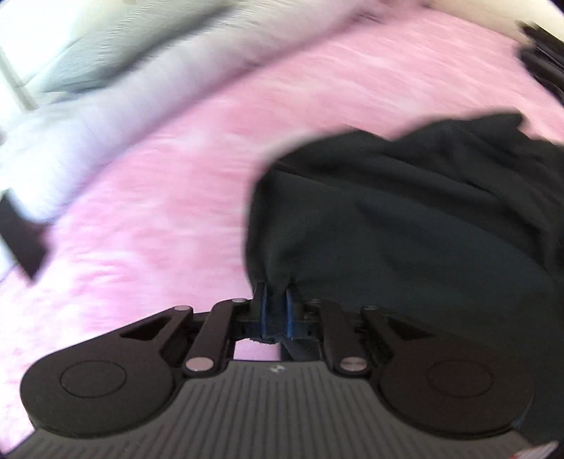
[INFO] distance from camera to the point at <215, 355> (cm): 6.5
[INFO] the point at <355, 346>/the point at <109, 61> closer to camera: point at <355, 346>
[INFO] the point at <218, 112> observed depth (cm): 34.6
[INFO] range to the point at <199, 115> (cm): 35.4
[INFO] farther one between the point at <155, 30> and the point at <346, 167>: point at <155, 30>
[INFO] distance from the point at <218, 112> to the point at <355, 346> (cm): 36.6
